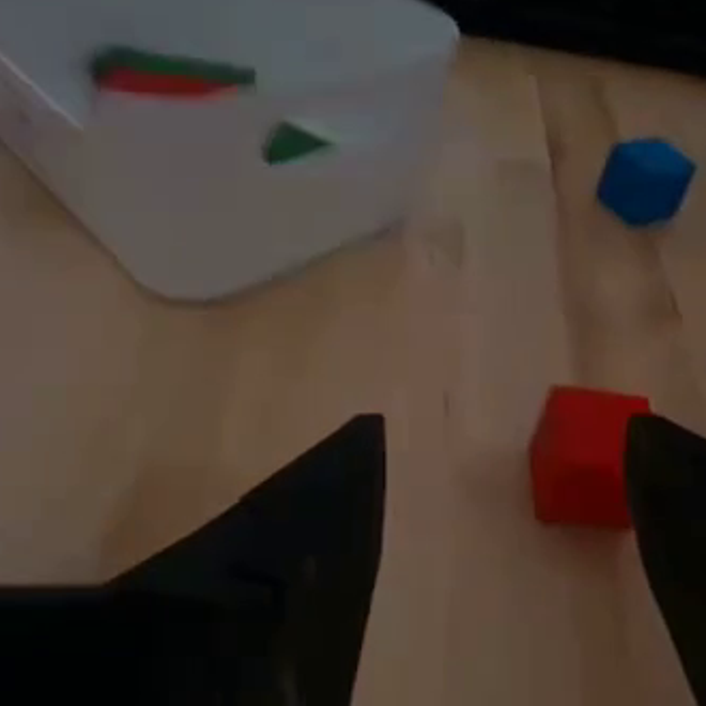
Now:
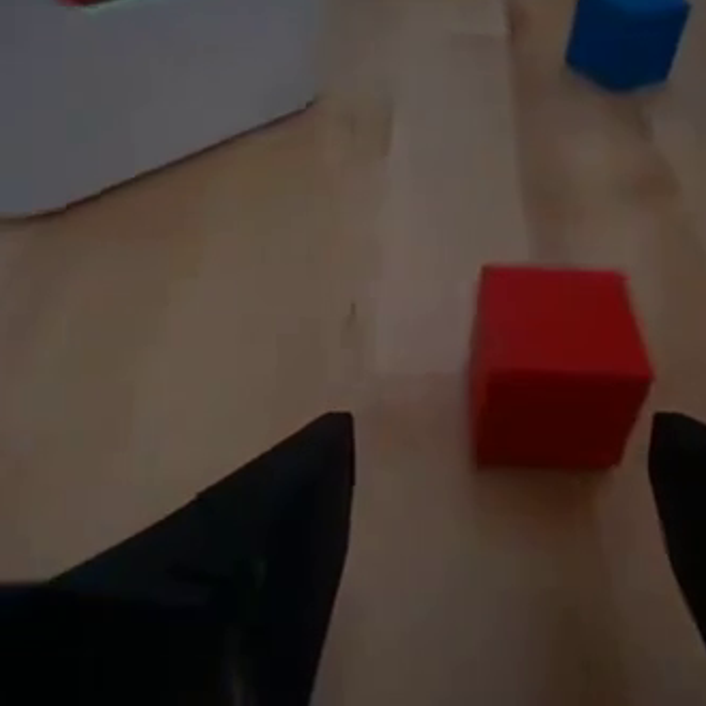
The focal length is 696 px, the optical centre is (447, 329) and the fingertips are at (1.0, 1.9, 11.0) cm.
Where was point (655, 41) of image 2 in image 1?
[669, 195]
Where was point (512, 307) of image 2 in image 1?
[570, 414]
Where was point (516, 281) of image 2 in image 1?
[575, 397]
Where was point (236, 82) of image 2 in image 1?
[357, 212]
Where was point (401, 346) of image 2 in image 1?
[484, 430]
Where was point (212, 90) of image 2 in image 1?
[340, 218]
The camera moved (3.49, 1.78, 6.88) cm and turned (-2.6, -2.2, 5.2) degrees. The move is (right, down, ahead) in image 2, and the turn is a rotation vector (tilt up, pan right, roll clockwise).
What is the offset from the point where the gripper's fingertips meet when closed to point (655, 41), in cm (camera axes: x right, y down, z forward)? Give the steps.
Same point in image 1: (669, 195)
Lens distortion: small
Without the rotation = (669, 195) rotated by (2.6, 2.2, -5.2) degrees = (686, 139)
Disparity in y = 139 - 41 = 98 px
Pixels from centre = 139 - 329 = -190 px
Depth = (focal length * move down - pixels from centre * move ahead) / disparity = (696 * 1.78 - (-190) * 6.88) / 98 = (1238.88 - (-1307.2)) / 98 = 2546.08 / 98 = 26.0 cm
Right of the camera ~ 7.9 cm
Down from the camera ~ -10.9 cm
From the fingertips = (right, down, depth) - fingertips = (7.9, -10.9, 26.0) - (1.0, 1.9, 11.0) = (6.9, -12.8, 15.0) cm
Is that point where the fingertips would close? no
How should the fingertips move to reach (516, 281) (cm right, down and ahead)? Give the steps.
Same point in image 1: (575, 397)
Lens distortion: small
Without the rotation = (575, 397) rotated by (2.6, 2.2, -5.2) degrees = (607, 353)
Disparity in x = 607 - 516 = 91 px
Pixels from centre = 607 - 447 = 160 px
Depth = (focal length * move right - pixels from centre * move ahead) / disparity = (696 * 3.49 - 160 * 6.88) / 91 = (2429.04 - 1100.8) / 91 = 1328.24 / 91 = 14.6 cm
Right of the camera = (x - centre x) * depth / focal length = (516 - 447) * 14.6 / 696 = 1.4 cm
Down from the camera = (y - centre y) * depth / focal length = (281 - 329) * 14.6 / 696 = -1.0 cm
From the fingertips = (right, down, depth) - fingertips = (1.4, -1.0, 14.6) - (1.0, 1.9, 11.0) = (0.4, -2.9, 3.6) cm
Is that point where the fingertips would close? no
